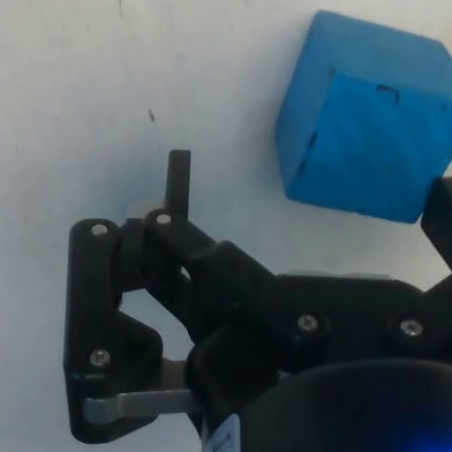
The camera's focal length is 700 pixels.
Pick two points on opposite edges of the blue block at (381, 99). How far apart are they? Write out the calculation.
Real size ≈ 6.6 cm
Opposite edges: (349, 211), (401, 31)
Apparent size = sqrt((401 - 349)^2 + (211 - 31)^2) = 187 px
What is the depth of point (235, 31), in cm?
25.5
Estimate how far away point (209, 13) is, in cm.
25.1
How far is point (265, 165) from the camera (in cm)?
29.1
